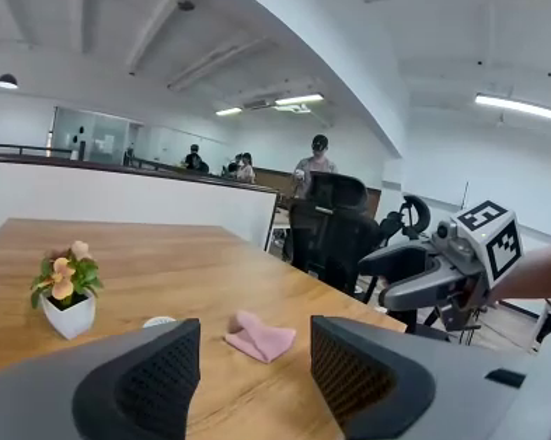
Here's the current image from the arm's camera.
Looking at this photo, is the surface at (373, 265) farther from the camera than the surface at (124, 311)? no
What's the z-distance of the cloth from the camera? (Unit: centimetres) 36.4 cm
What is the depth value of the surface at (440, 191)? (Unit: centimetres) 346.1 cm
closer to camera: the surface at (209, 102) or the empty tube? no empty tube visible
